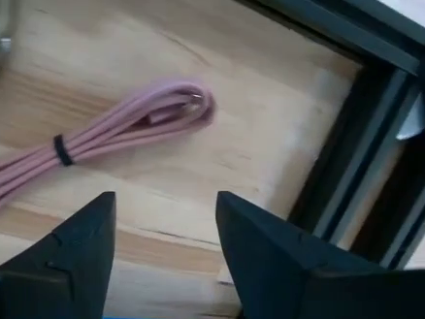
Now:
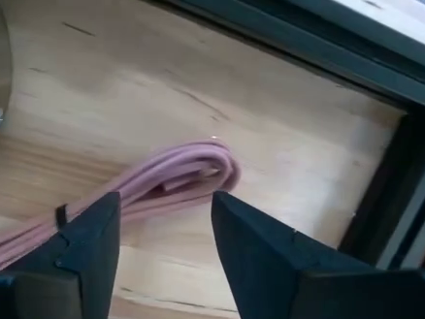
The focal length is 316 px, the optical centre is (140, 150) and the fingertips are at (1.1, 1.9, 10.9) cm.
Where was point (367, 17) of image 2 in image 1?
out of view
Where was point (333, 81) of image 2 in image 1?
[300, 34]
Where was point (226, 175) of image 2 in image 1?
[204, 109]
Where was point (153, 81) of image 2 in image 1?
[143, 27]
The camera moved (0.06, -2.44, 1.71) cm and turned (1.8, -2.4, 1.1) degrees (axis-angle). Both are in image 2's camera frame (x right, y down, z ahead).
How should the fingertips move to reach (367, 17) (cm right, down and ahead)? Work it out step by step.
Match in image 1: out of view, so can't triangulate
Depth by eye ≈ 11.1 cm
Right of the camera = (x - centre x) × depth / focal length = (367 - 140) × 11.1 / 316 = 8.0 cm
Down from the camera = (y - centre y) × depth / focal length = (17 - 150) × 11.1 / 316 = -4.7 cm
From the fingertips = (right, down, depth) - fingertips = (8.0, -4.7, 11.1) - (1.1, 1.9, 10.9) = (6.9, -6.6, 0.2) cm
Between the fingers? no
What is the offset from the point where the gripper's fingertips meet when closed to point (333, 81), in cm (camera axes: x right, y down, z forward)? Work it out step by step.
Match in image 1: (300, 34)
Lens distortion: small
Without the rotation = (300, 34) rotated by (-1.8, 2.4, -1.1) degrees = (313, 40)
Shift in y = 40 - 81 = -41 px
Pixels from centre = 40 - 150 = -110 px
Depth = (focal length × move down - pixels from centre × move ahead) / shift = (316 × (-2.44) - (-110) × 1.71) / (-41) = (-771.04 - (-188.1)) / (-41) = -582.94 / (-41) = 14.2 cm
Right of the camera = (x - centre x) × depth / focal length = (333 - 140) × 14.2 / 316 = 8.7 cm
Down from the camera = (y - centre y) × depth / focal length = (81 - 150) × 14.2 / 316 = -3.1 cm
From the fingertips = (right, down, depth) - fingertips = (8.7, -3.1, 14.2) - (1.1, 1.9, 10.9) = (7.6, -5.0, 3.3) cm
Between the fingers? no
